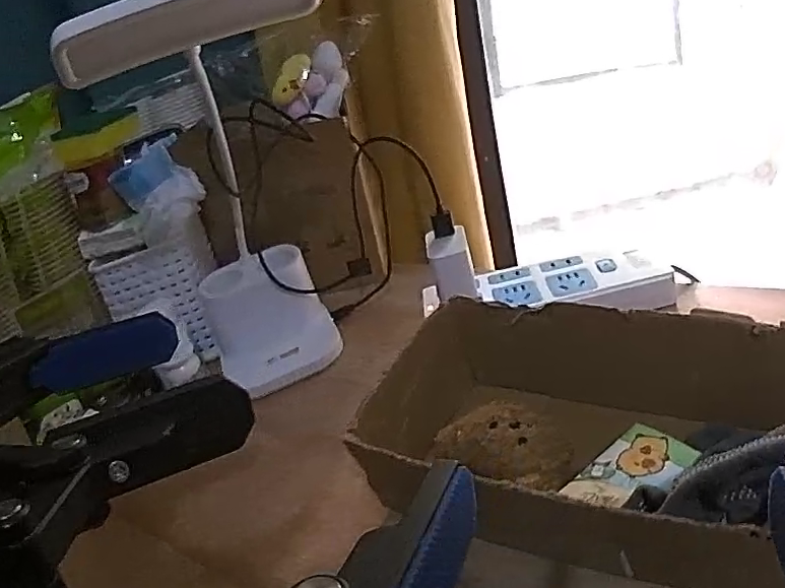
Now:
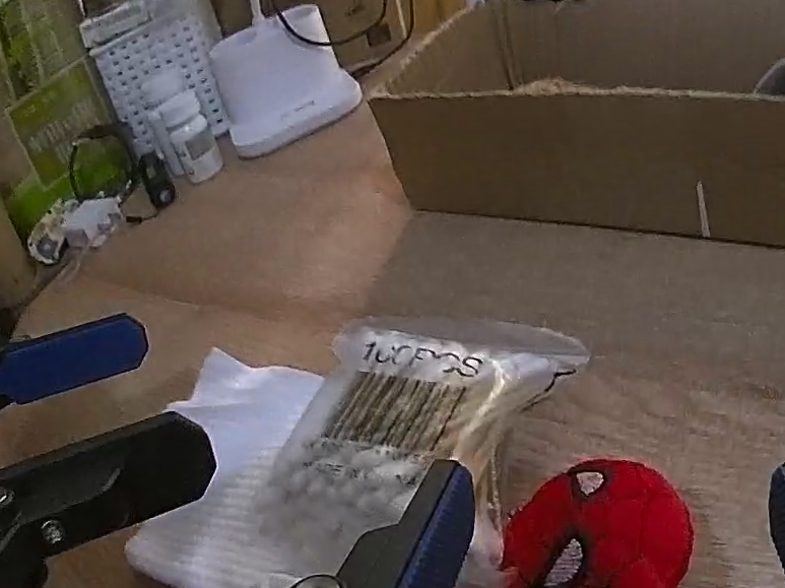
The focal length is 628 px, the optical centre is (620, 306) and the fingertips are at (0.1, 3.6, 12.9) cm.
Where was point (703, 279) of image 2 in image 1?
out of view
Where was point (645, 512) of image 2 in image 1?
out of view
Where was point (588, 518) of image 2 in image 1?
out of view
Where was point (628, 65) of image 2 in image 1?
[578, 375]
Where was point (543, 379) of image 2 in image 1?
out of view
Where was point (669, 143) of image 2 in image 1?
[593, 528]
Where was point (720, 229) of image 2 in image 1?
[641, 575]
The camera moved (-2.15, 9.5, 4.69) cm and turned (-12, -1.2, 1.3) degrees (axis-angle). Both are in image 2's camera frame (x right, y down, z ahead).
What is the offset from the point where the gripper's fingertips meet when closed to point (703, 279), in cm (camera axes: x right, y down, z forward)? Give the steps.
Match in image 1: out of view, so can't triangulate
Estimated depth ≈ 23.3 cm
Right of the camera = (x - centre x) · depth / focal length = (703 - 620) · 23.3 / 628 = 3.1 cm
Down from the camera = (y - centre y) · depth / focal length = (279 - 306) · 23.3 / 628 = -1.0 cm
From the fingertips = (right, down, depth) - fingertips = (3.1, -1.0, 23.3) - (0.1, 3.6, 12.9) = (3.0, -4.6, 10.4) cm
Between the fingers? no
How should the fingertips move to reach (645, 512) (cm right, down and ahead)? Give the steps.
Match in image 1: out of view, so can't triangulate
Estimated depth ≈ 13.8 cm
Right of the camera ≈ 0.6 cm
Down from the camera ≈ 4.7 cm
From the fingertips = (right, down, depth) - fingertips = (0.6, 4.7, 13.8) - (0.1, 3.6, 12.9) = (0.5, 1.1, 0.9) cm
Between the fingers? maybe
